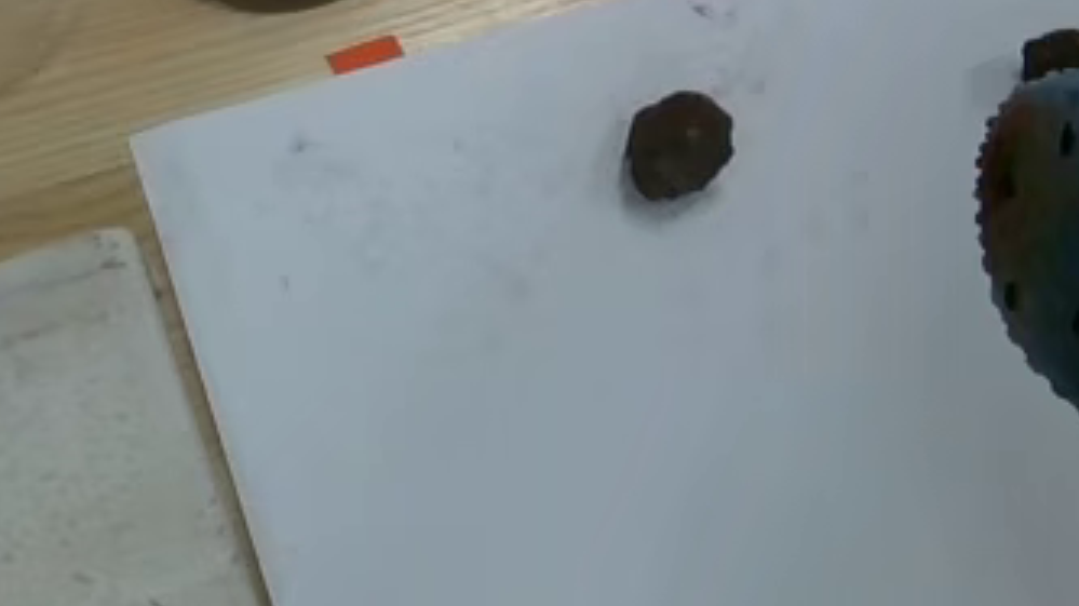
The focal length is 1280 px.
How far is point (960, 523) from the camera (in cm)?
29.1
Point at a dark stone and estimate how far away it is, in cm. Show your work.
Position in the image: (678, 150)
Edges: (626, 145), (730, 145)
Size in the image = 730 - 626 = 104 px
Real size ~ 2.6 cm
Depth = focal length * real size / size in the image = 1280 * 2.6 / 104 = 32.0 cm
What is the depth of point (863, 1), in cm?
36.2
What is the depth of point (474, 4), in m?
0.36
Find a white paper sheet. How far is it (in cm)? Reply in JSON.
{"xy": [685, 533], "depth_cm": 28.8}
